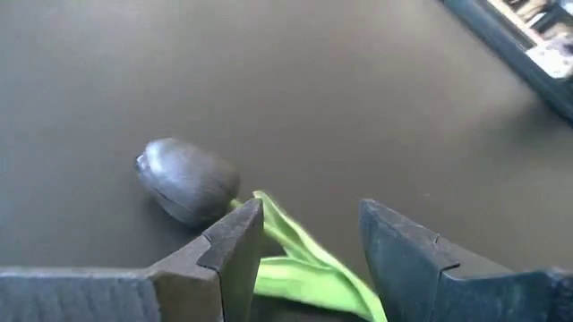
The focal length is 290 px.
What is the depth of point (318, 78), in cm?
22.9
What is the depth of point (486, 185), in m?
0.24
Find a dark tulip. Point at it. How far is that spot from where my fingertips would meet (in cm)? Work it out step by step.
Where the fingertips would meet: pixel (315, 214), depth ≈ 11.0 cm
Dark tulip: pixel (190, 179), depth ≈ 11.8 cm
Forward = object depth - fingertip depth = 11.8 - 11.0 = 0.8 cm
Right of the fingertips ≈ -5.0 cm
Down from the fingertips ≈ -1.3 cm
Total distance = √(forward² + right² + down²) = √(0.8² + (-5.0)² + (-1.3)²) = 5.2 cm
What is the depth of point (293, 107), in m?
0.20
